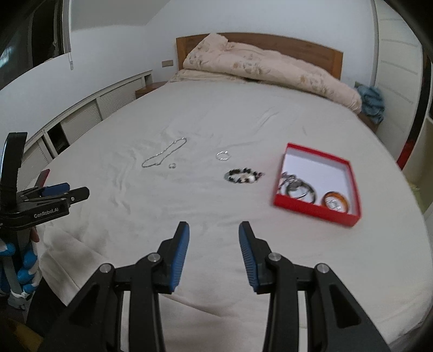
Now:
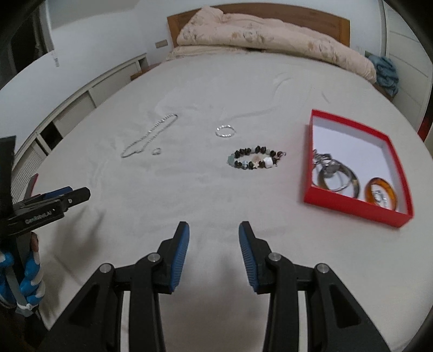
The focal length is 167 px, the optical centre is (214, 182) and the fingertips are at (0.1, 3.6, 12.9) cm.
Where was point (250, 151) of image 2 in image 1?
[239, 171]
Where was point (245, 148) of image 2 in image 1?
[236, 169]
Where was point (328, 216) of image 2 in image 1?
[291, 215]
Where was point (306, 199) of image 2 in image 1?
[275, 203]
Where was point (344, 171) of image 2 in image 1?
[305, 186]
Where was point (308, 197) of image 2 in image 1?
[276, 202]
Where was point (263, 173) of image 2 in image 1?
[247, 186]
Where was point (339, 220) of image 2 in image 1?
[300, 218]
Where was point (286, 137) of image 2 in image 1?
[266, 162]
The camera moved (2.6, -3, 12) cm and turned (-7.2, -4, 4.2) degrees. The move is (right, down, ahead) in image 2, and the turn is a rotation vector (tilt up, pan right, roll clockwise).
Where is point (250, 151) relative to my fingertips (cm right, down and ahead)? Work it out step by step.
In image 1: (239, 171)
Lens distortion: small
Without the rotation = (239, 171) rotated by (7.2, 4, -4.2) degrees = (250, 147)
Parallax in y = 147 - 151 = -4 px, too small to triangulate
Depth ≈ 26.4 cm
Right of the camera ≈ 5.9 cm
Down from the camera ≈ -5.0 cm
Offset = (right, down, depth) - fingertips = (5.9, -5.0, 26.4) - (0.1, 3.6, 12.9) = (5.8, -8.6, 13.5) cm
Would the fingertips close on that exact spot? no
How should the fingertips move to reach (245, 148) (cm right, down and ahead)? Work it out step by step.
In image 1: (236, 169)
Lens distortion: small
Without the rotation = (236, 169) rotated by (7.2, 4, -4.2) degrees = (247, 145)
Parallax in y = 145 - 148 = -3 px, too small to triangulate
Depth ≈ 26.6 cm
Right of the camera ≈ 5.2 cm
Down from the camera ≈ -5.5 cm
Offset = (right, down, depth) - fingertips = (5.2, -5.5, 26.6) - (0.1, 3.6, 12.9) = (5.1, -9.1, 13.7) cm
Would the fingertips close on that exact spot? no
